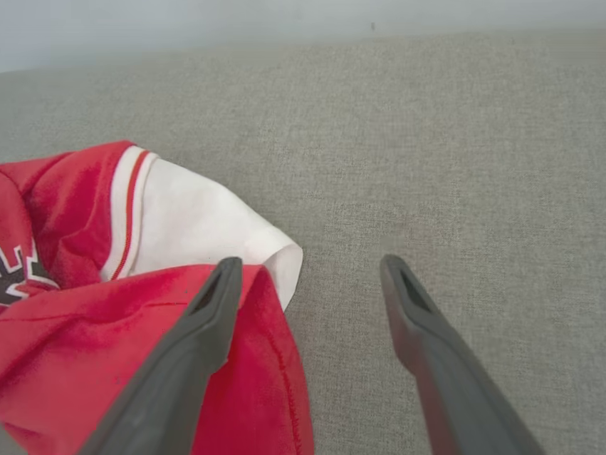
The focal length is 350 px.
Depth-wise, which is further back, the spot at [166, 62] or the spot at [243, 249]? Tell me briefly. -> the spot at [166, 62]
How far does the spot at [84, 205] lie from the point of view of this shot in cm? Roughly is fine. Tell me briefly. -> Looks like 20 centimetres.
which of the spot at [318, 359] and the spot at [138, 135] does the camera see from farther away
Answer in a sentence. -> My answer is the spot at [138, 135].
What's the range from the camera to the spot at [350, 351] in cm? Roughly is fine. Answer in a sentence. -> That's 17 centimetres.
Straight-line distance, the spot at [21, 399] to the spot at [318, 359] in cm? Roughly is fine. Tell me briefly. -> About 14 centimetres.
